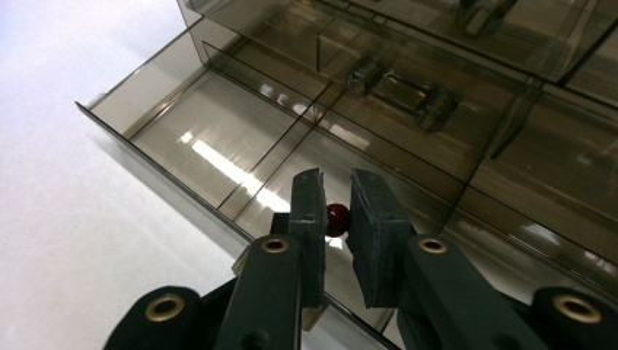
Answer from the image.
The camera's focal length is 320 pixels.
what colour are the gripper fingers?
The gripper fingers are black.
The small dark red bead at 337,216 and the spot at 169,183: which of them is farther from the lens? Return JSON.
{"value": "spot at 169,183"}
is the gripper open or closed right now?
Partly open, narrow gap
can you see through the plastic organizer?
Yes, it's see-through
